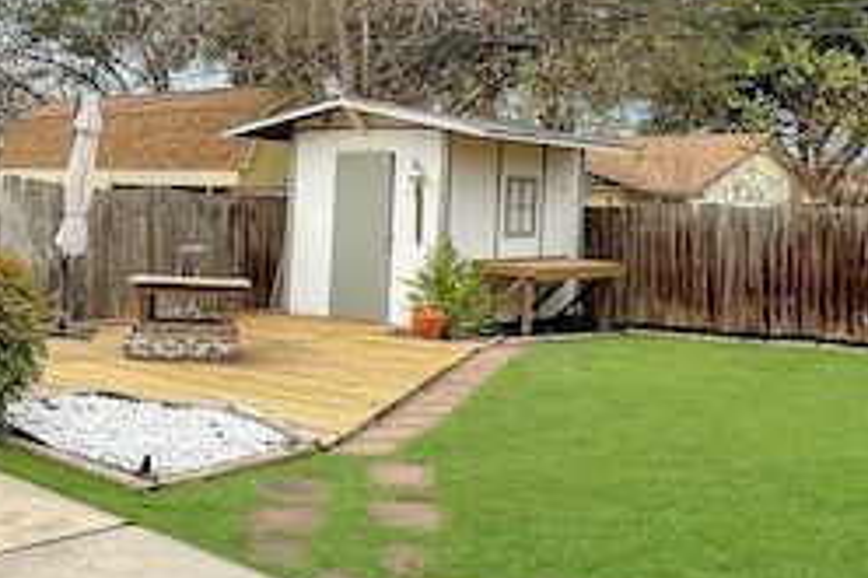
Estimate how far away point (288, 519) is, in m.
4.941
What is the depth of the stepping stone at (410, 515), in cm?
505.1
